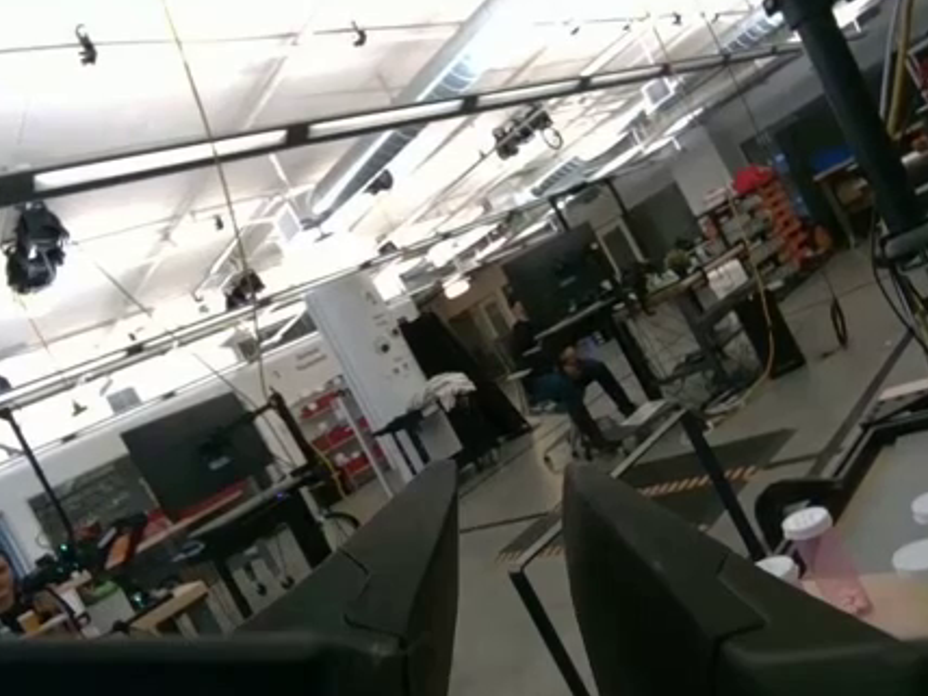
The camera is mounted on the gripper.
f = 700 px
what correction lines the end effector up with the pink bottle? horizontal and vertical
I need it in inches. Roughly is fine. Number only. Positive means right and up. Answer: [8, -7]
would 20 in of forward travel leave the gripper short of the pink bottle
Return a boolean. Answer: false
